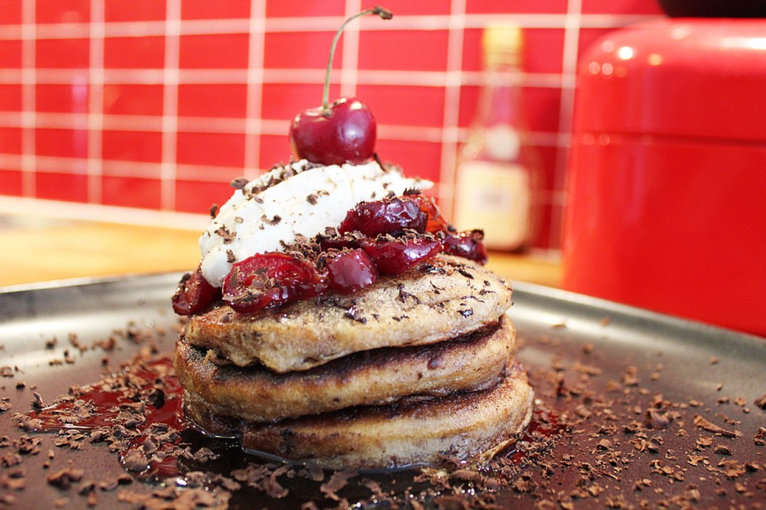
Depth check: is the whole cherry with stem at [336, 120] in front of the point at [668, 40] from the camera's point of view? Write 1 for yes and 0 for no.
1

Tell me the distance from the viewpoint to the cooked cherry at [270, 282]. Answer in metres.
about 0.267 metres

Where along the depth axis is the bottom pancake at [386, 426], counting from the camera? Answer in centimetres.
about 26.7 centimetres

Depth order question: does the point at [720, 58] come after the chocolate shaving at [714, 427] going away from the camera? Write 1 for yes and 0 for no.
1

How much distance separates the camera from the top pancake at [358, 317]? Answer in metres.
about 0.263 metres

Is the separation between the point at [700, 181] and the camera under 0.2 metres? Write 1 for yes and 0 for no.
0

